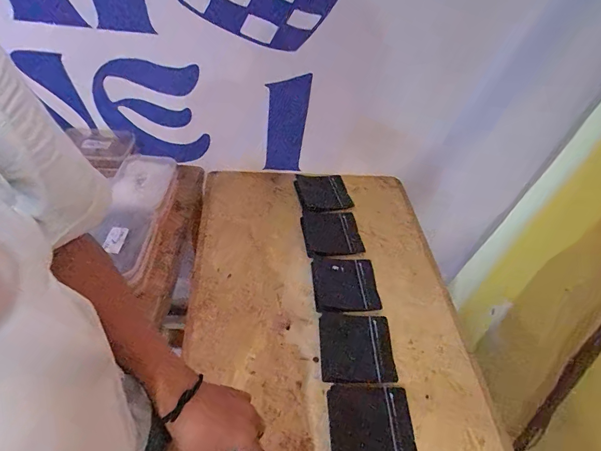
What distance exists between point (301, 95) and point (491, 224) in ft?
3.548

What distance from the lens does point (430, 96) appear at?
1.047 m

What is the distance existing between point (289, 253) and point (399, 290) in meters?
0.272

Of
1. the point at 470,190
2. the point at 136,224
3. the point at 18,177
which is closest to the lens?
the point at 18,177

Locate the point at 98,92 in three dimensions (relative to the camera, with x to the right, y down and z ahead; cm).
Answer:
(-48.3, -31.8, 84.8)

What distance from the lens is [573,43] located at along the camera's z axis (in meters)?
0.736

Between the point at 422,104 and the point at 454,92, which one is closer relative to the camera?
the point at 454,92

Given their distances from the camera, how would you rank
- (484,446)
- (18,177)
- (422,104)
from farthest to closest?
(422,104), (484,446), (18,177)

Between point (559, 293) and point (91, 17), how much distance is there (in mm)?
1322

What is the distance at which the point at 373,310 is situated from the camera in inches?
30.09

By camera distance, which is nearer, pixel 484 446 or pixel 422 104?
pixel 484 446

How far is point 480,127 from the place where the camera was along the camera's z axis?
1.148 meters

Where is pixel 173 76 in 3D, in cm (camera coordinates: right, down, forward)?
(-28.9, -33.7, 80.5)

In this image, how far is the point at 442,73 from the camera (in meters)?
0.898

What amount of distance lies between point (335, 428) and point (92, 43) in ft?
3.030

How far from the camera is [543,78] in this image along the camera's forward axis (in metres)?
0.879

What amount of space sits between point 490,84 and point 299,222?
23.59 inches

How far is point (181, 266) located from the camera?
796 millimetres

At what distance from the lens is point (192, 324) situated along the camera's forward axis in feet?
2.303

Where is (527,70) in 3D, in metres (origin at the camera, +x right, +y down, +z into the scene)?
(0.528, -0.360, 0.824)

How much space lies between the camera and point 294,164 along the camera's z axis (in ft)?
3.546

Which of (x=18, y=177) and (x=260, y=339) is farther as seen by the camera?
(x=260, y=339)

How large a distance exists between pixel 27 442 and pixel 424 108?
1.174 metres
